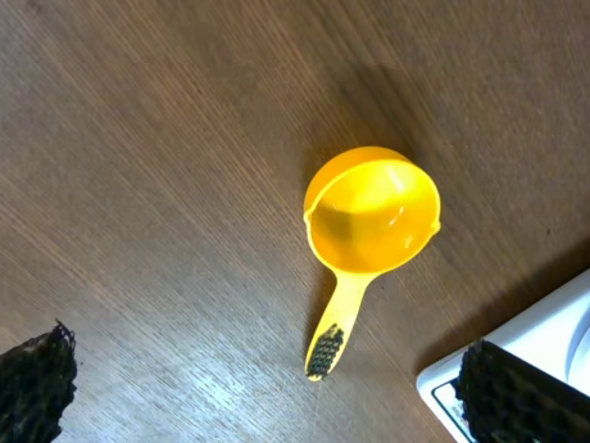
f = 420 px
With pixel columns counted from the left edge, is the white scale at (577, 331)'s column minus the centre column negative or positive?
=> positive
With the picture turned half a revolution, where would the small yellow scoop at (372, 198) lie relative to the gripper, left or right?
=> left
